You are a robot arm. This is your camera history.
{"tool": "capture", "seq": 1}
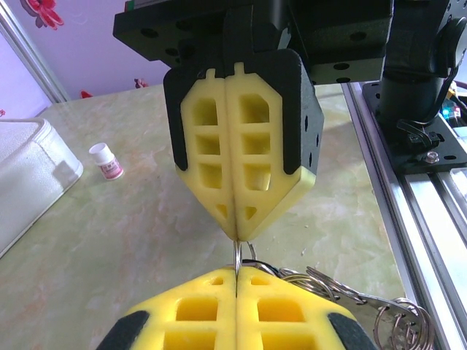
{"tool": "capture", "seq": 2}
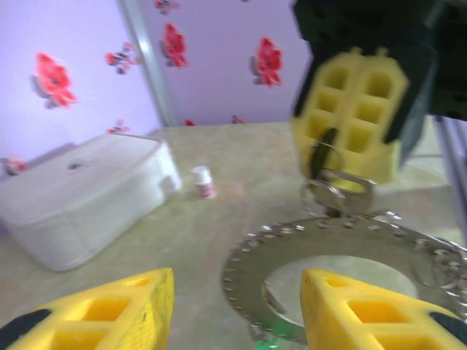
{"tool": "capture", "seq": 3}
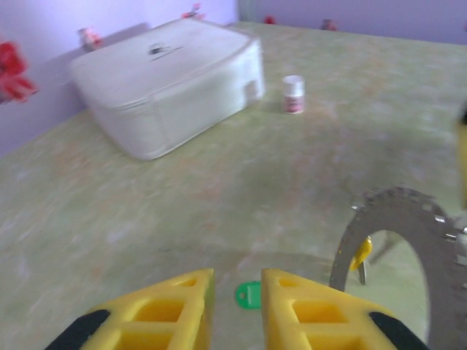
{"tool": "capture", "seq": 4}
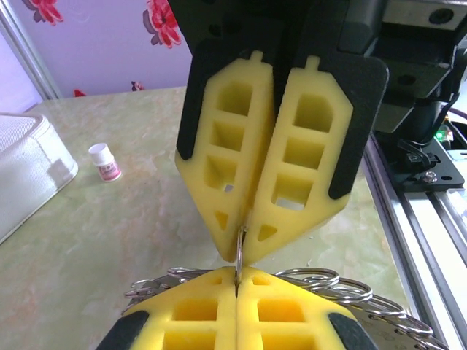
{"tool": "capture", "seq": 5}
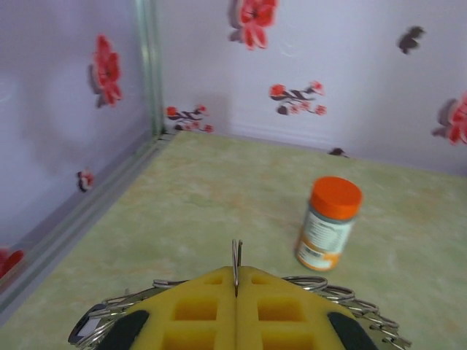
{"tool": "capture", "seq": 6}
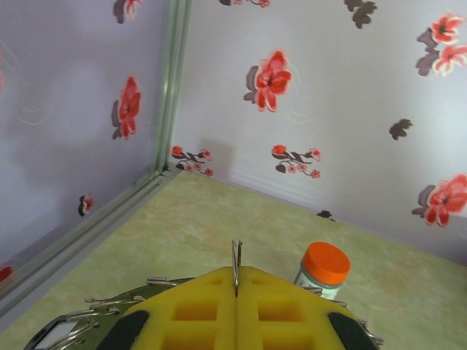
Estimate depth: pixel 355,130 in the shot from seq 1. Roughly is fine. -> 38 cm
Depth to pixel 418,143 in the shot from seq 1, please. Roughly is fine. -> 31 cm
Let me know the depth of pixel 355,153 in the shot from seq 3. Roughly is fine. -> 36 cm
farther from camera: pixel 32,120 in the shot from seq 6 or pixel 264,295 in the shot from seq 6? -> pixel 32,120 in the shot from seq 6
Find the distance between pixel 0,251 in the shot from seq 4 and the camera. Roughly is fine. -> 34 cm
